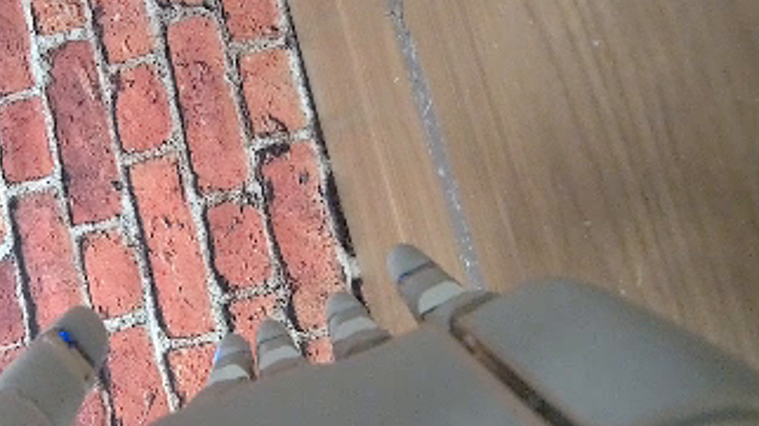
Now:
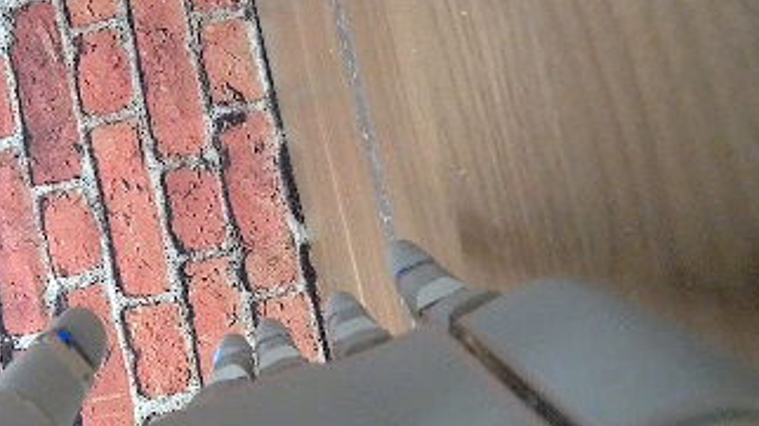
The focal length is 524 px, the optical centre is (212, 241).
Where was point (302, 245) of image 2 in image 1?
[354, 280]
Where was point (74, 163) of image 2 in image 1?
[113, 201]
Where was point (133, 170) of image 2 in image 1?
[173, 207]
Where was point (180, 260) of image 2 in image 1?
[224, 298]
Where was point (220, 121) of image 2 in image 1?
[262, 153]
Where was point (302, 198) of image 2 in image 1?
[353, 231]
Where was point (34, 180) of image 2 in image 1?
[73, 220]
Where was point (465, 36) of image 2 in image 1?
[597, 68]
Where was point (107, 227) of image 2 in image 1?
[148, 266]
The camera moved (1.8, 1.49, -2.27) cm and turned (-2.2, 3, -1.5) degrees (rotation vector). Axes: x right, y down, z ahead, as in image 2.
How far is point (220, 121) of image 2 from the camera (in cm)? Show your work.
In image 1: (262, 153)
Lens distortion: small, but non-square pixels can throw off triangulation
Depth ≈ 56.9 cm
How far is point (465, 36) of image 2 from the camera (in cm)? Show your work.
In image 1: (597, 68)
Lens distortion: small, but non-square pixels can throw off triangulation
Depth ≈ 17.6 cm
